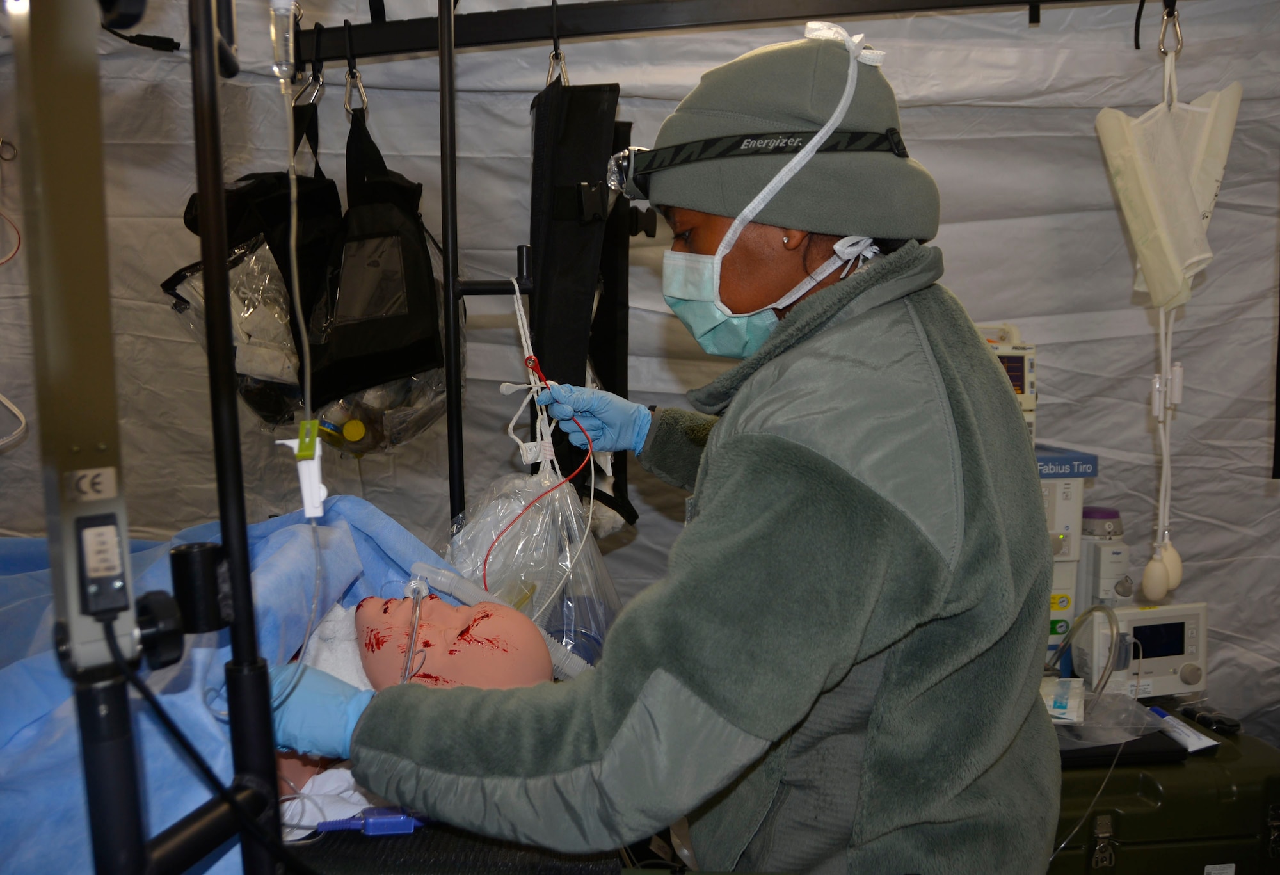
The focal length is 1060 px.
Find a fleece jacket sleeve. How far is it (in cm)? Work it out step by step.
Location: (664, 666)
Endpoints: (429, 814), (895, 512)
Apparent size = √((895 - 429)² + (814 - 512)²) = 555 px
Real size ≈ 38.7 cm
Distance = focal length × real size / apparent size = 1060 × 38.7 / 555 = 73.9 cm
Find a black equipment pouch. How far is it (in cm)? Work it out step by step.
Location: (571, 243)
Endpoints: (567, 86), (582, 493)
Apparent size = √((582 - 567)² + (493 - 86)²) = 407 px
Real size ≈ 55.4 cm
Distance = focal length × real size / apparent size = 1060 × 55.4 / 407 = 144.3 cm
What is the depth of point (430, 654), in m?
1.068
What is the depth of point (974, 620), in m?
0.803
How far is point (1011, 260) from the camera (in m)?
1.706
